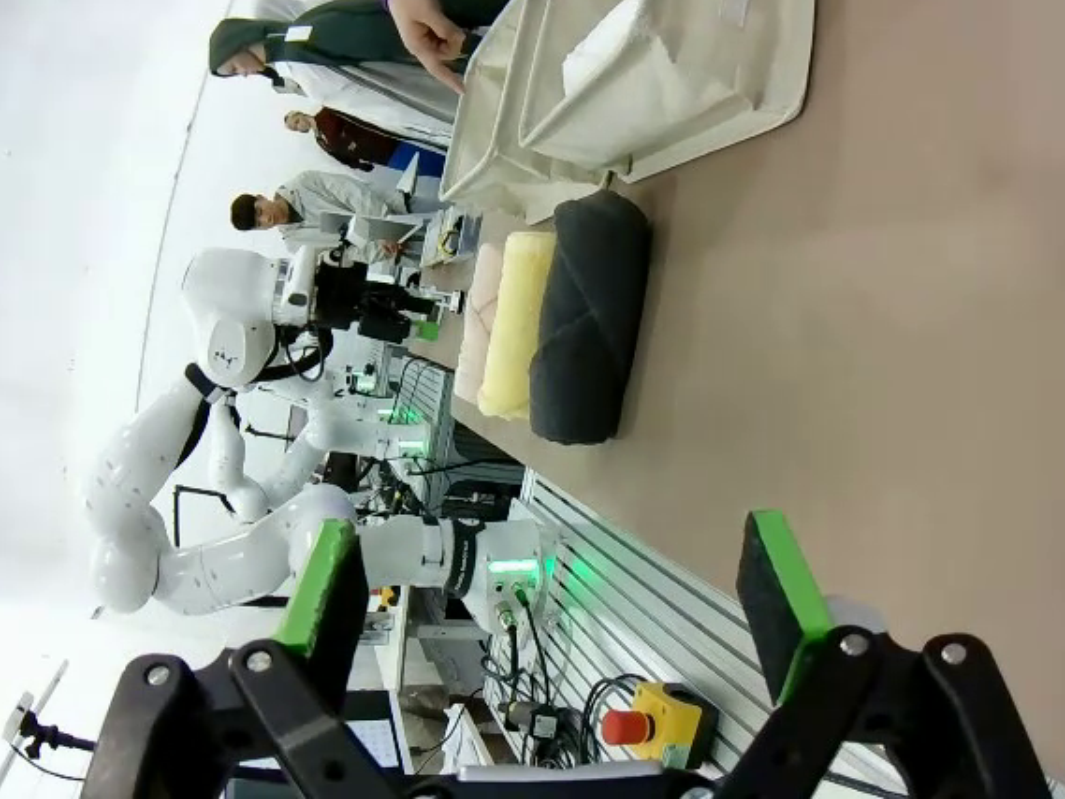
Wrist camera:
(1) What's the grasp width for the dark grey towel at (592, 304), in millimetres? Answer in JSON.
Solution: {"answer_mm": 85}
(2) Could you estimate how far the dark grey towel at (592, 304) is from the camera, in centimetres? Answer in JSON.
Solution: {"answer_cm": 56.3}
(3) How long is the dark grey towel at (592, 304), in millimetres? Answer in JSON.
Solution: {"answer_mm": 215}
